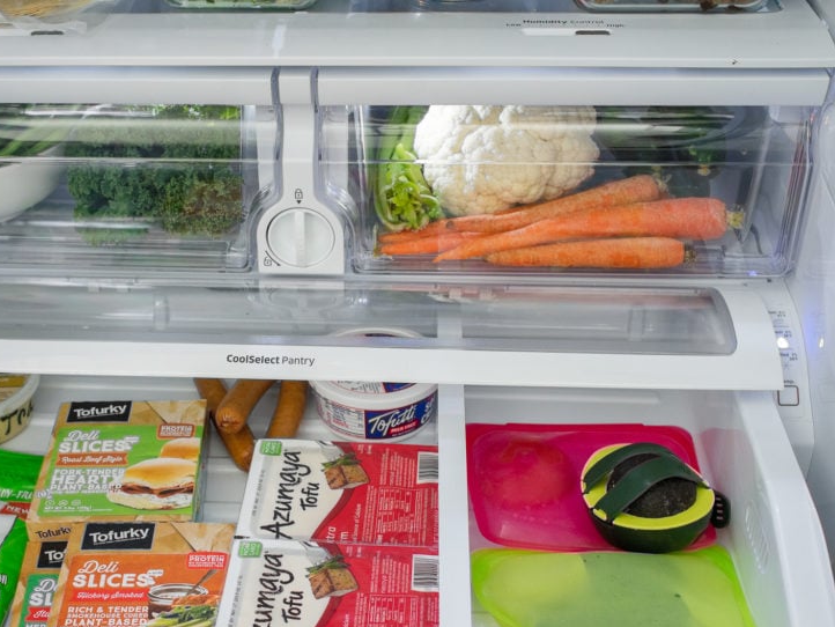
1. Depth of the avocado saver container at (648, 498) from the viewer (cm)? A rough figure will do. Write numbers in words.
One hundred fifteen centimetres.
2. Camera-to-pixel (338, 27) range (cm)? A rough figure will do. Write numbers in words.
One hundred fifteen centimetres.
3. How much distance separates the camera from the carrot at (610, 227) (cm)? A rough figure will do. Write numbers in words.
One hundred nineteen centimetres.
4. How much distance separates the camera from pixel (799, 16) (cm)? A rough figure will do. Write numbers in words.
One hundred fourteen centimetres.
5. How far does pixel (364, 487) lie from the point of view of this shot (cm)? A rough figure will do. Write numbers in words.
One hundred twenty-one centimetres.
